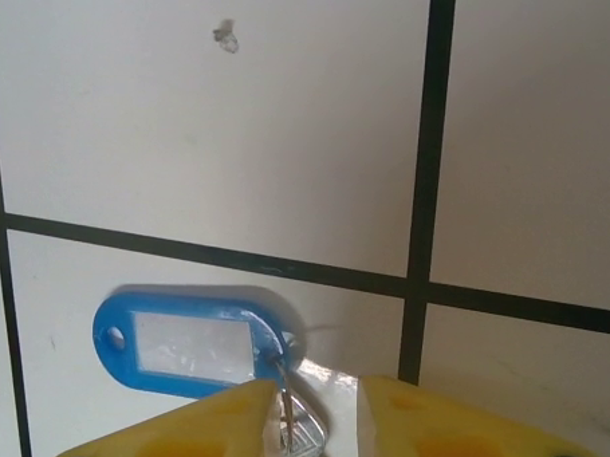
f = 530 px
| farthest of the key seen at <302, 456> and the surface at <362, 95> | The key seen at <302, 456>. |
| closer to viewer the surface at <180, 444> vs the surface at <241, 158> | The surface at <180, 444>. |
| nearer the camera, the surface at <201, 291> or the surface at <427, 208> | The surface at <427, 208>. |
